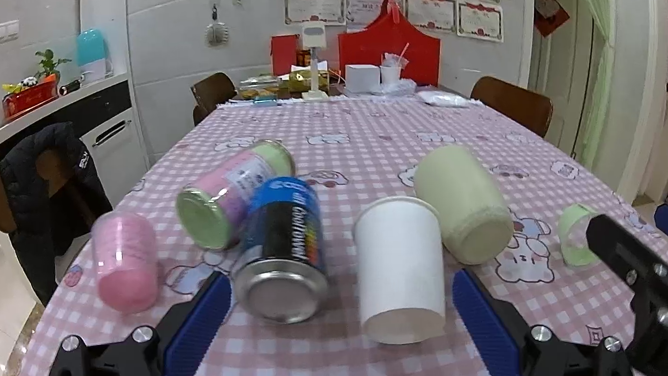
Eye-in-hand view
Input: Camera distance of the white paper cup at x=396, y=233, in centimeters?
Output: 18.8 centimeters.
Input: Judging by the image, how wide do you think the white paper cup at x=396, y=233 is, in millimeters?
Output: 55 millimeters.
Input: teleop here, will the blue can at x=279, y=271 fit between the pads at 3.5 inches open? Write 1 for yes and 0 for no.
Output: 1
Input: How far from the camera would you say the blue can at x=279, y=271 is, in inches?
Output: 6.4 inches.
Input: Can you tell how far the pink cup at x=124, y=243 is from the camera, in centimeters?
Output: 18.3 centimeters.
